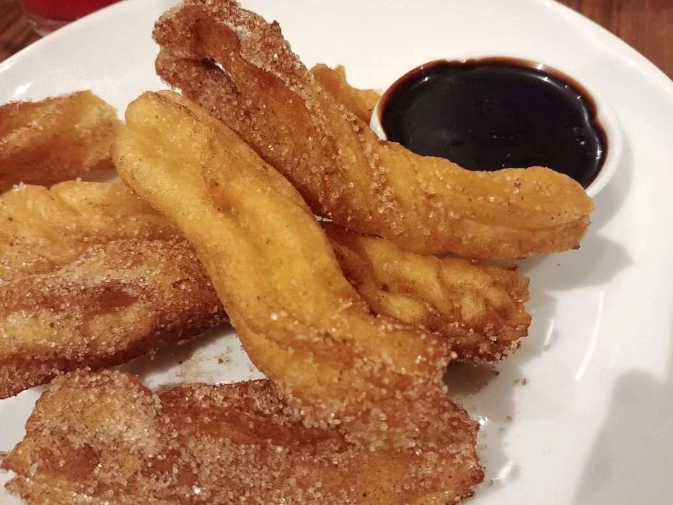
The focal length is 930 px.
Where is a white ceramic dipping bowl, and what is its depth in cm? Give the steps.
Position in the image: (587, 90)
Edges: (398, 79), (620, 131)
Apparent span = sqrt((620 - 398)^2 + (131 - 79)^2) = 228 px
Physical span: about 6.7 cm
Distance from the camera = focal length * physical span / apparent span = 930 * 6.7 / 228 = 27.3 cm
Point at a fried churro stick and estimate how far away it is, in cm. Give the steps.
Position in the image: (276, 272)
Edges: (134, 102), (408, 431)
Apparent span = sqrt((408 - 134)^2 + (431 - 102)^2) = 428 px
Physical span: about 9.5 cm
Distance from the camera = focal length * physical span / apparent span = 930 * 9.5 / 428 = 20.6 cm
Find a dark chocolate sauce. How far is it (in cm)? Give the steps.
Position in the image: (496, 116)
Edges: (383, 98), (605, 136)
Apparent span = sqrt((605 - 383)^2 + (136 - 98)^2) = 225 px
Physical span: about 6.7 cm
Distance from the camera = focal length * physical span / apparent span = 930 * 6.7 / 225 = 27.7 cm
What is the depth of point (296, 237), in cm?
20.9
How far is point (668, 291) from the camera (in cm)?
25.4
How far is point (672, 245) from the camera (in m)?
0.262
